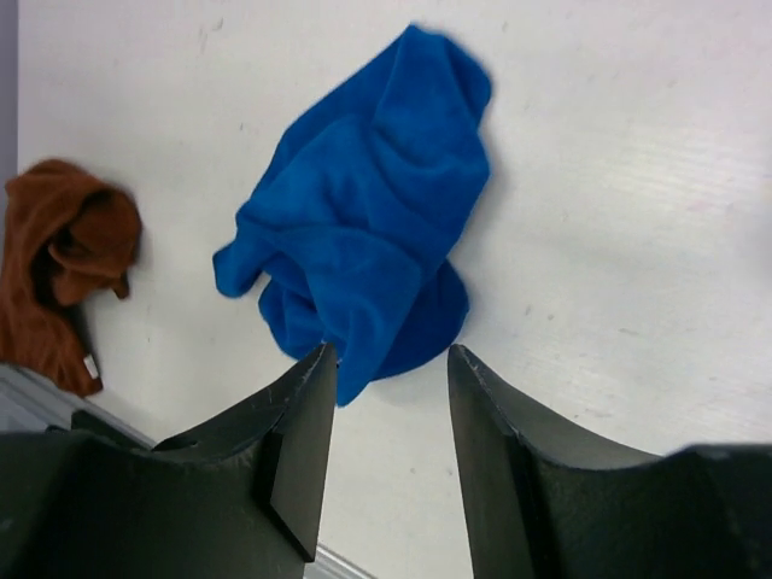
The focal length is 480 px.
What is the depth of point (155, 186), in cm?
47.1
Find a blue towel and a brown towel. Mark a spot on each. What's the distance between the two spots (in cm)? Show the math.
Blue towel: pixel (352, 220), depth ~ 31.5 cm
Brown towel: pixel (74, 228), depth ~ 47.5 cm
Gap across the image ~ 29.8 cm
Depth gap = 47.5 - 31.5 = 16.0 cm
Total distance = sqrt(gap across the image**2 + depth gap**2) = sqrt(29.8**2 + 16.0**2) = 33.8 cm
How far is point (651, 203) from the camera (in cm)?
28.0
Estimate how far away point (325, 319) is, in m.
0.314
